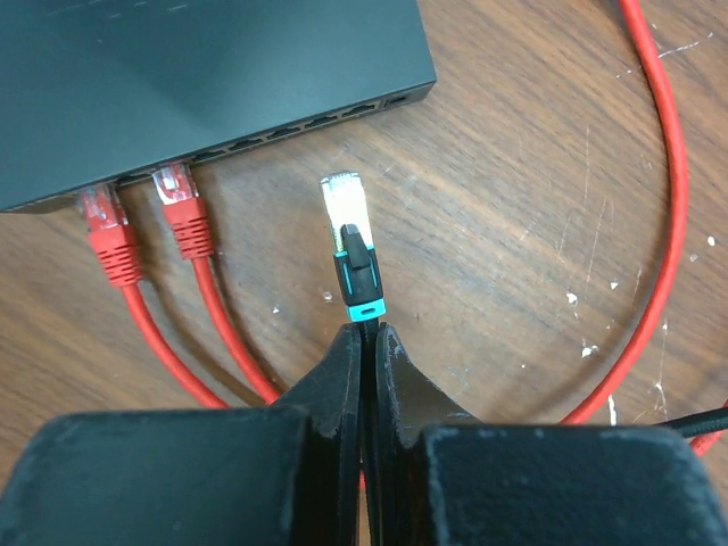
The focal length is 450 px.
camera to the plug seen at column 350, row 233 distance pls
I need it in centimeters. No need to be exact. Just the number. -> 12
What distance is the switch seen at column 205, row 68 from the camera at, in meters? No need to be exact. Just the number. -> 0.15
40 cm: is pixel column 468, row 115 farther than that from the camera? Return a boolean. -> False
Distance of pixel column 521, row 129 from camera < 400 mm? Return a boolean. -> True
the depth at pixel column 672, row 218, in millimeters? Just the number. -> 188
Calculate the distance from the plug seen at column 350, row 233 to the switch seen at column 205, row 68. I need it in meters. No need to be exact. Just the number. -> 0.08
